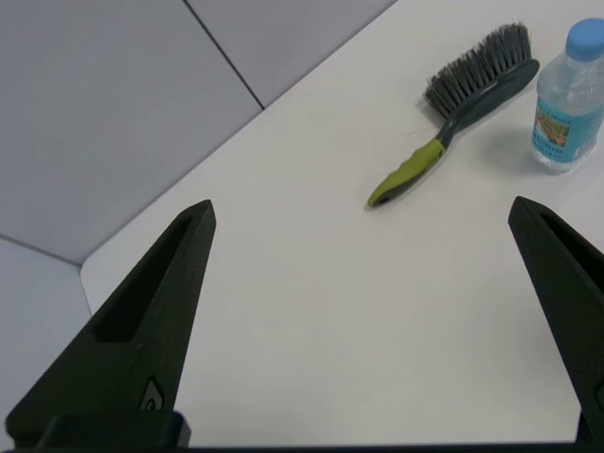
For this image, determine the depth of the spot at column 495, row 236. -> 436 mm.
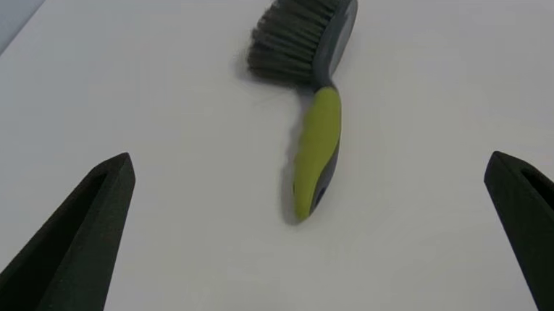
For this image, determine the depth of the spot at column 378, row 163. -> 351 mm.
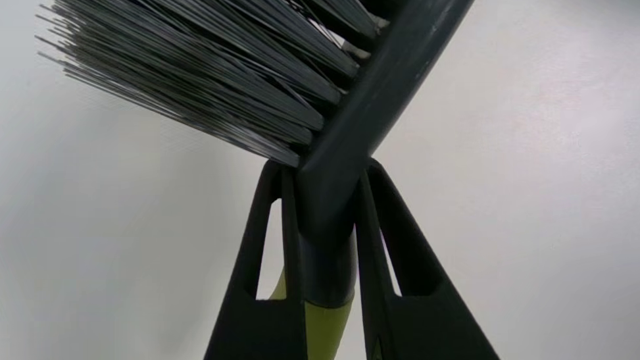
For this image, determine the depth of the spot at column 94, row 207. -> 267 mm.
